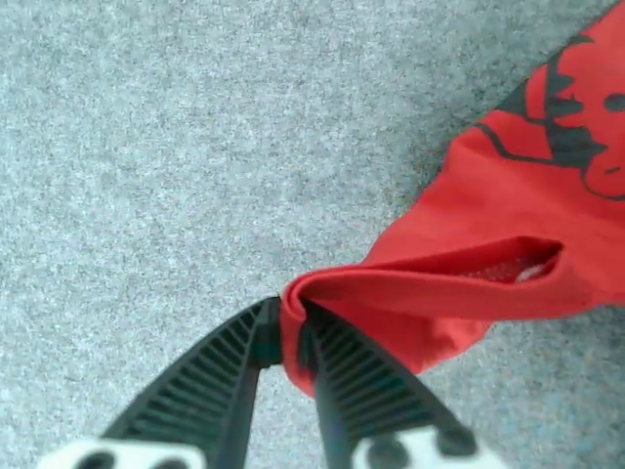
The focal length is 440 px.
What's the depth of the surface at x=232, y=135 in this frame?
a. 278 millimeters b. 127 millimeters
a
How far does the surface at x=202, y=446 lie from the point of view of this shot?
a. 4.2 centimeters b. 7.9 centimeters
b
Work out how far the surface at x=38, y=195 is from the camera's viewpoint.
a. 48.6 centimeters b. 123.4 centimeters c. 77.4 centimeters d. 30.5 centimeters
d
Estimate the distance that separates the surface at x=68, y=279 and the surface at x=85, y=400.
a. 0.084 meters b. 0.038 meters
a
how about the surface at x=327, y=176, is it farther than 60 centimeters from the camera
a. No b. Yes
a
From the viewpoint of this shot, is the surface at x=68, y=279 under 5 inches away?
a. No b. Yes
a
